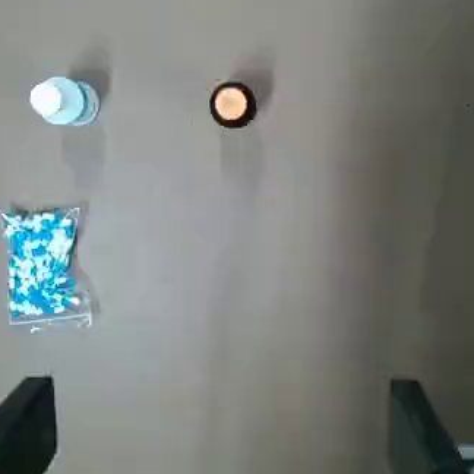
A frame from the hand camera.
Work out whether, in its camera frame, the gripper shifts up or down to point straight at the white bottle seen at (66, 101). up
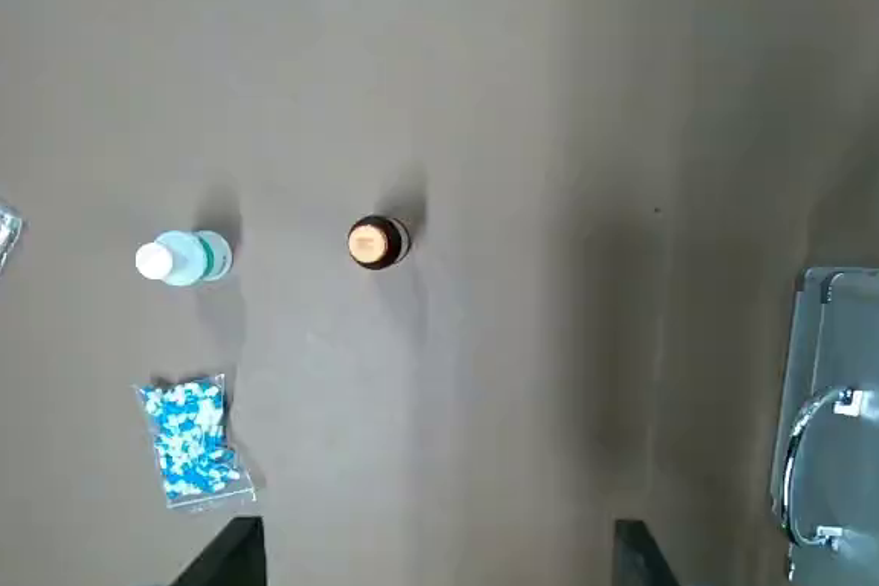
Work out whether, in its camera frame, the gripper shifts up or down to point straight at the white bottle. up
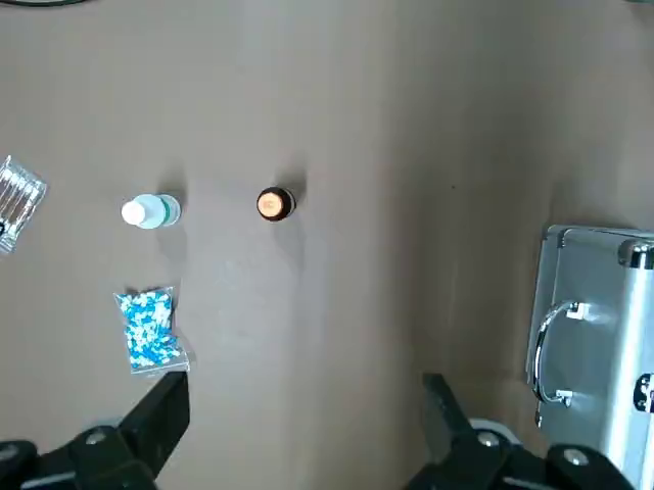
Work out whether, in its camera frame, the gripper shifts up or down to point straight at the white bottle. up
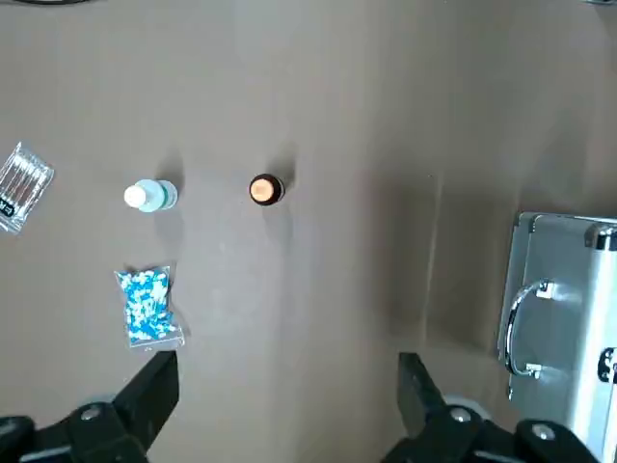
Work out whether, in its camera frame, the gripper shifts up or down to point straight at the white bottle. up
